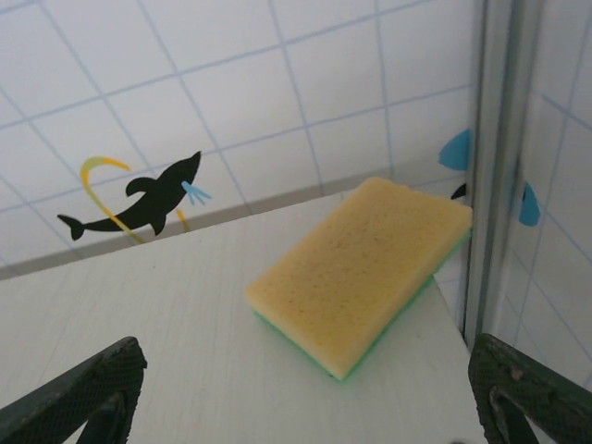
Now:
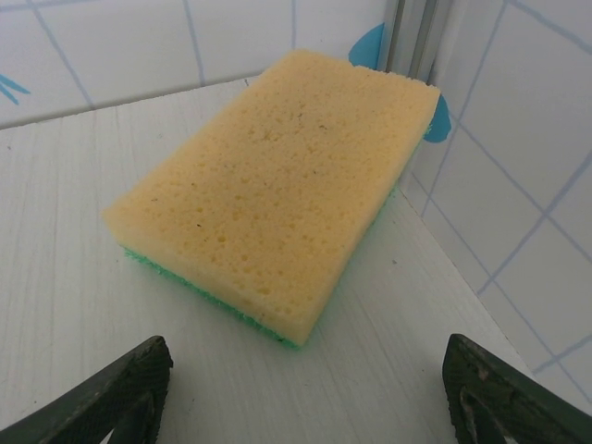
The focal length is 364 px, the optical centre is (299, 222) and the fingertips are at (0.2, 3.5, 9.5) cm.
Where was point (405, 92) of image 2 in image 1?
[442, 212]
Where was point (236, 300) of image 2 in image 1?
[305, 347]
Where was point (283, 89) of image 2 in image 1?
[356, 210]
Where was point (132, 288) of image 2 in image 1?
[255, 334]
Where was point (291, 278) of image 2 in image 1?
[335, 338]
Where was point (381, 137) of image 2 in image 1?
[414, 248]
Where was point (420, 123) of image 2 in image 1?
[448, 236]
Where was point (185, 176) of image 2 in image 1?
[288, 270]
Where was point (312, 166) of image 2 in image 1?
[363, 267]
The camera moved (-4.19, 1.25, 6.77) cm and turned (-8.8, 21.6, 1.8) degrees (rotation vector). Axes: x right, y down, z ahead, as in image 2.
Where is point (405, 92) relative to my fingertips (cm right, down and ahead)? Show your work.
Same point in image 1: (442, 212)
Lens distortion: small
With the camera's turn undone = (442, 212) rotated by (8.8, -21.6, -1.8) degrees = (298, 155)
Shift in x = 298 - 405 = -107 px
Pixels from centre = 298 - 299 = -1 px
Depth = (focal length * move right - pixels from centre * move ahead) / shift = (364 * (-4.19) - (-1) * 6.77) / (-107) = (-1525.16 - (-6.77)) / (-107) = -1518.39 / (-107) = 14.2 cm
Right of the camera = (x - centre x) * depth / focal length = (405 - 299) * 14.2 / 364 = 4.1 cm
Down from the camera = (y - centre y) * depth / focal length = (92 - 222) * 14.2 / 364 = -5.1 cm
Offset = (right, down, depth) - fingertips = (4.1, -5.1, 14.2) - (0.2, 3.5, 9.5) = (3.9, -8.6, 4.7) cm
Between the fingers? no
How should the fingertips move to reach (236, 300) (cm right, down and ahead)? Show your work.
Same point in image 1: (305, 347)
Lens distortion: small
With the camera's turn undone = (305, 347) rotated by (8.8, -21.6, -1.8) degrees = (168, 295)
Shift in x = 168 - 236 = -68 px
Pixels from centre = 168 - 299 = -131 px
Depth = (focal length * move right - pixels from centre * move ahead) / shift = (364 * (-4.19) - (-131) * 6.77) / (-68) = (-1525.16 - (-886.87)) / (-68) = -638.29 / (-68) = 9.4 cm
Right of the camera = (x - centre x) * depth / focal length = (236 - 299) * 9.4 / 364 = -1.6 cm
Down from the camera = (y - centre y) * depth / focal length = (300 - 222) * 9.4 / 364 = 2.0 cm
Offset = (right, down, depth) - fingertips = (-1.6, 2.0, 9.4) - (0.2, 3.5, 9.5) = (-1.8, -1.5, -0.1) cm
Between the fingers? maybe
